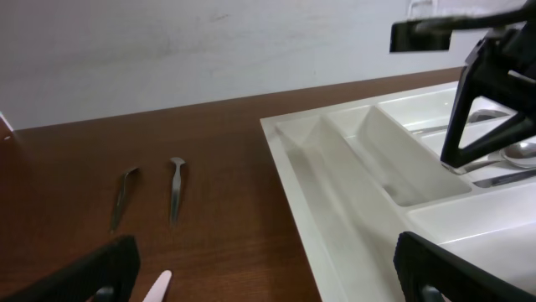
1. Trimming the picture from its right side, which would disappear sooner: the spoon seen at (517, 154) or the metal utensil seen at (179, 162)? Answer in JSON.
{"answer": "the spoon"}
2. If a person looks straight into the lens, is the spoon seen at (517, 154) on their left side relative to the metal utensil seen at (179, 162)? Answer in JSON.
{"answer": "yes"}
